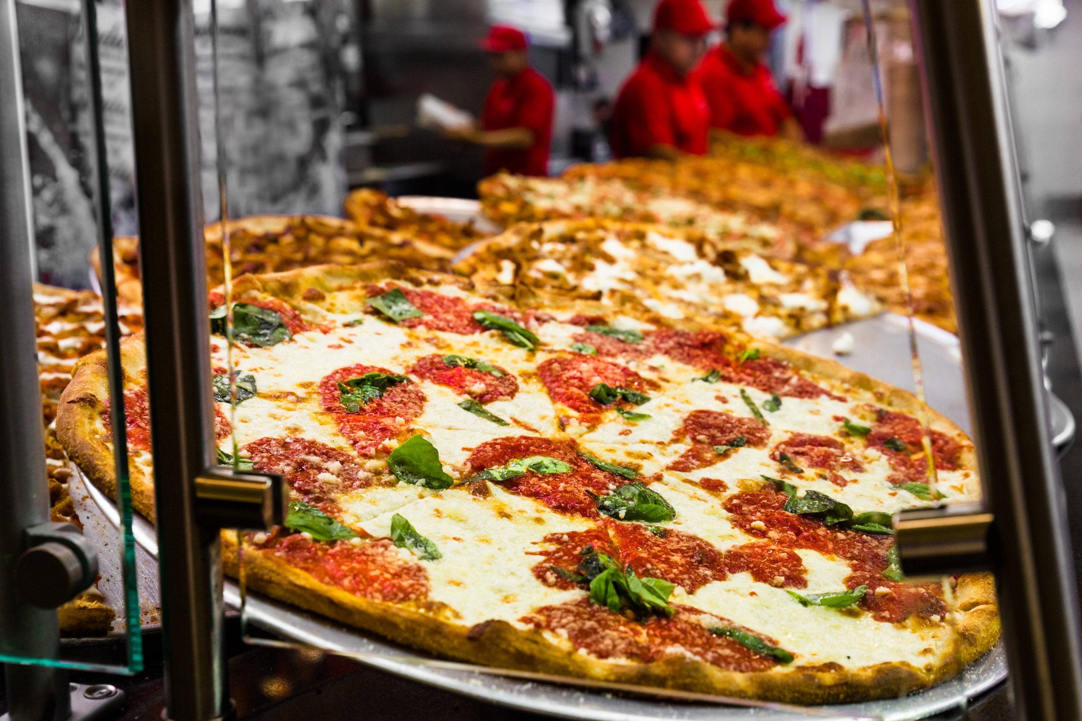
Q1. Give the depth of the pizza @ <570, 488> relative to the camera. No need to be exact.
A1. 77 cm

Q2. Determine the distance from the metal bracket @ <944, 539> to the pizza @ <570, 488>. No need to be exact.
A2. 29 cm

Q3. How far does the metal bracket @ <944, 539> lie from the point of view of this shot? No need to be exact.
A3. 51 cm

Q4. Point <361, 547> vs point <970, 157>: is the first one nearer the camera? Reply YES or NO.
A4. NO

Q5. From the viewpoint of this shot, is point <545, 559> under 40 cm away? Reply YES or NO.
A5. NO

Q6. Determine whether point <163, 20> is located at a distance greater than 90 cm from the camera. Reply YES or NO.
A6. NO

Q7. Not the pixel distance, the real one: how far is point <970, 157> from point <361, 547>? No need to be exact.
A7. 35 cm

